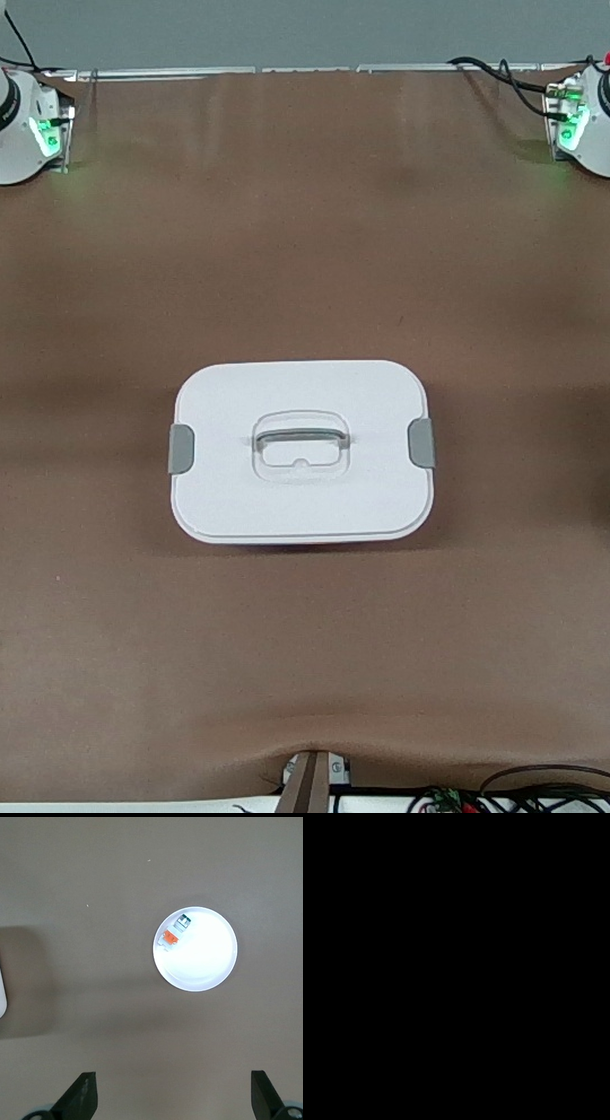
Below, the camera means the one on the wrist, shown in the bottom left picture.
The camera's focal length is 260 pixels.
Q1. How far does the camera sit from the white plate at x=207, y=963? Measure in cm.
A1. Roughly 59.3 centimeters

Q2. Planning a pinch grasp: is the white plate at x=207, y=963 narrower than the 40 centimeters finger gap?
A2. Yep

